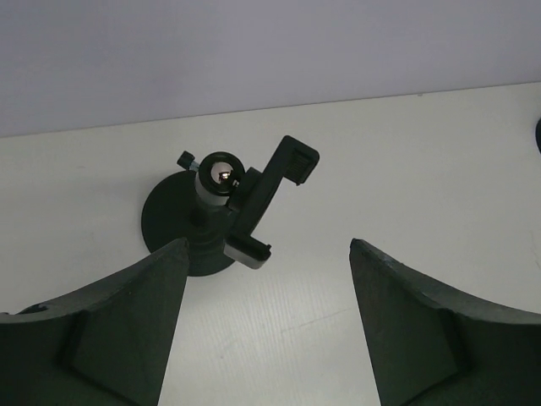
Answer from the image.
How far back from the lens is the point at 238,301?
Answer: Roughly 351 millimetres.
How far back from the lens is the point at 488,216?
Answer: Roughly 476 millimetres.
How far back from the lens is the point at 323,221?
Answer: Roughly 400 millimetres.
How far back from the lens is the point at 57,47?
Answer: Roughly 235 millimetres.
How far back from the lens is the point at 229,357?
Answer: Roughly 336 millimetres.
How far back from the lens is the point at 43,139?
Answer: Roughly 334 millimetres.
